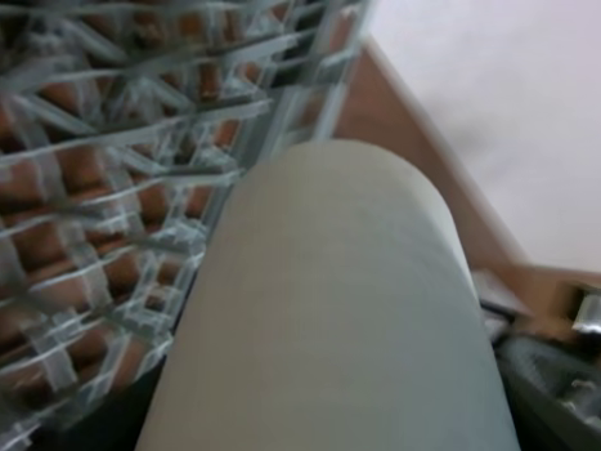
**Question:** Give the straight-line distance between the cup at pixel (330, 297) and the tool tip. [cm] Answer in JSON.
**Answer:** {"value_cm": 3.1}

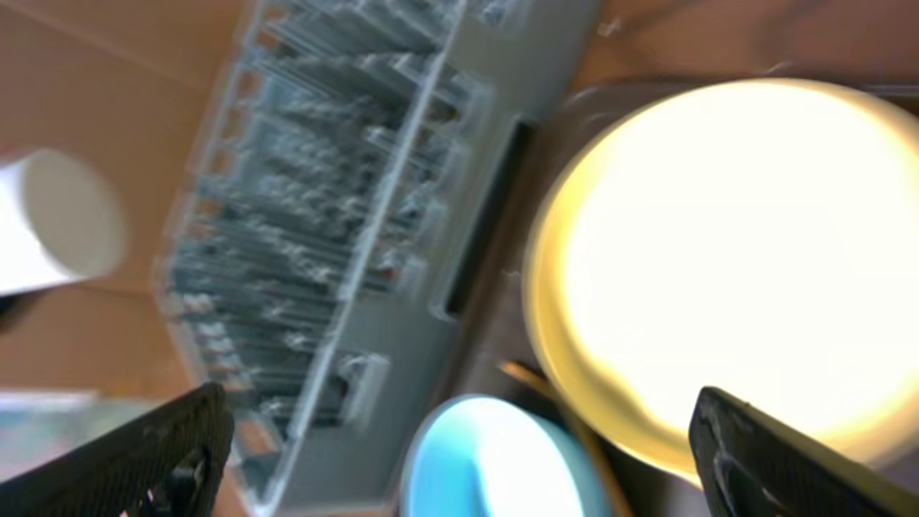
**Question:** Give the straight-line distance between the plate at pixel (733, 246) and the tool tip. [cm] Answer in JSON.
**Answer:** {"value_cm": 19.3}

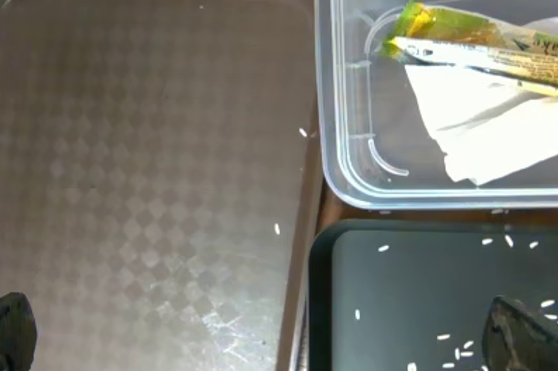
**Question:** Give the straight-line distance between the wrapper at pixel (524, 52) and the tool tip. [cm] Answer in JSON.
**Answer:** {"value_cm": 22.7}

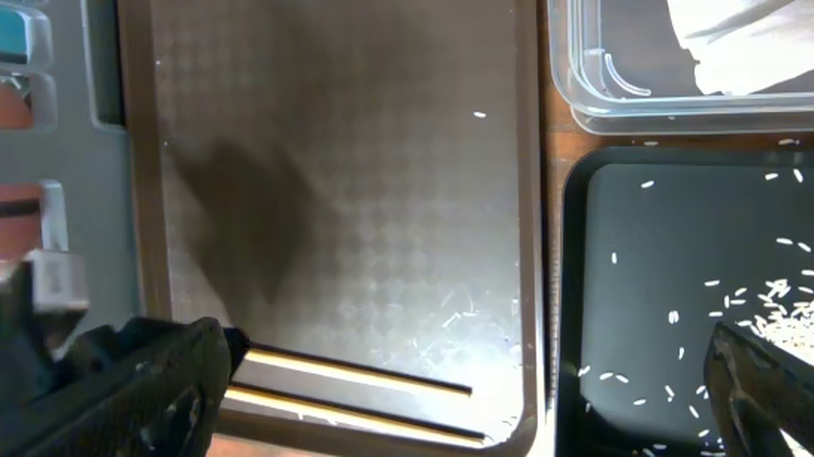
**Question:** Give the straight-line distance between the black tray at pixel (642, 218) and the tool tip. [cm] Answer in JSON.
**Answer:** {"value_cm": 19.8}

